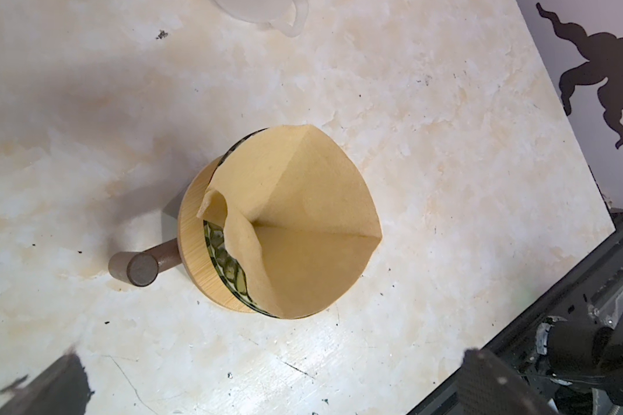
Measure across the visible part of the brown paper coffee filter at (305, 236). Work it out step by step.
True span ≈ 9.1 cm
Opposite edges: (245, 140), (341, 294)
Span in pixels = √((341 - 245)² + (294 - 140)²) = 181 px
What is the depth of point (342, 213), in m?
0.231
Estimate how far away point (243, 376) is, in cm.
33.6
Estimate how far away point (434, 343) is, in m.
0.421
